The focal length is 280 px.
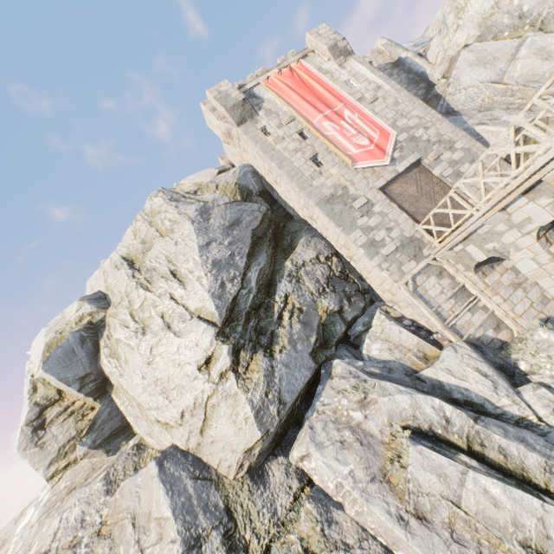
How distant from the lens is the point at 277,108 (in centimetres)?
1577

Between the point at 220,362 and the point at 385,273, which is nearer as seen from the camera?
the point at 220,362

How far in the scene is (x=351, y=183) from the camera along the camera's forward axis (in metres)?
13.9

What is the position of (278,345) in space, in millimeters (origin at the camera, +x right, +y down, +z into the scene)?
(53, 2785, 11211)

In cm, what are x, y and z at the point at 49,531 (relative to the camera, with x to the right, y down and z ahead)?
(-898, 1007, 1095)

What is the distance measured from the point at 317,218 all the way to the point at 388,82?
31.3 ft

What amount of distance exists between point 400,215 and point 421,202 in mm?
1554

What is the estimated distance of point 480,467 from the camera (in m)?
7.48

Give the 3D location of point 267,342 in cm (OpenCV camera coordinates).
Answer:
(-37, 269, 1138)

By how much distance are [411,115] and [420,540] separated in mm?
18059

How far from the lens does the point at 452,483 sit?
744cm

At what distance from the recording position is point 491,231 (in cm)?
966

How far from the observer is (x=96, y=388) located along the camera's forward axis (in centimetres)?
1426

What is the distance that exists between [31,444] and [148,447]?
7140mm

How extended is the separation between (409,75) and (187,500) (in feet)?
92.3

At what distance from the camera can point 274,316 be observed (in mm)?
12023

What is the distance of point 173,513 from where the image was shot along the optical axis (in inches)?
358

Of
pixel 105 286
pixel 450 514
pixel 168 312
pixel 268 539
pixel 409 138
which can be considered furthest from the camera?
pixel 105 286

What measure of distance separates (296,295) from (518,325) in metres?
9.04

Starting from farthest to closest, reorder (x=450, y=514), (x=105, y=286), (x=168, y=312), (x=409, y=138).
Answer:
1. (x=105, y=286)
2. (x=409, y=138)
3. (x=168, y=312)
4. (x=450, y=514)

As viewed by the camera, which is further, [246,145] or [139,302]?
[246,145]

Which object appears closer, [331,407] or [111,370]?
[331,407]

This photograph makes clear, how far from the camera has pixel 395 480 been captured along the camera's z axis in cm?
812
